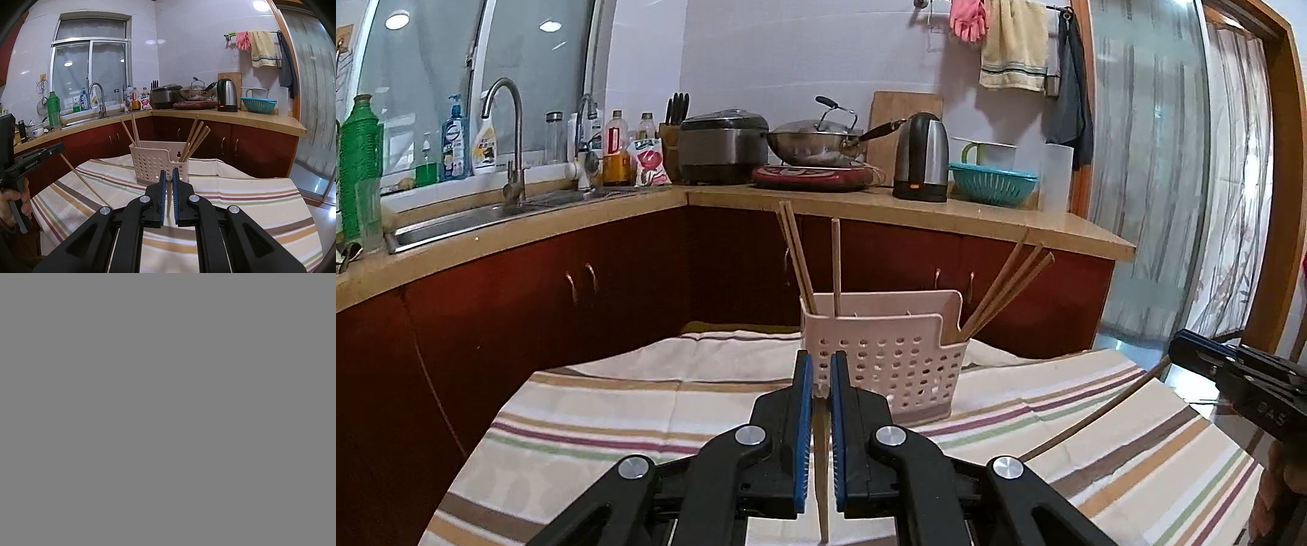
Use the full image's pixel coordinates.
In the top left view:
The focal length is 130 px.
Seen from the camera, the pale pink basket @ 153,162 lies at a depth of 38.0 centimeters.
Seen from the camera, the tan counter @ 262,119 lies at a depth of 48.7 centimeters.
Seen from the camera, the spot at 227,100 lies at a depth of 74.3 centimeters.
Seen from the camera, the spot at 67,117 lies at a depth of 104.4 centimeters.
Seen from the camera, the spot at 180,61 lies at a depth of 138.7 centimeters.
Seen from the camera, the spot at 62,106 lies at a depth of 111.9 centimeters.
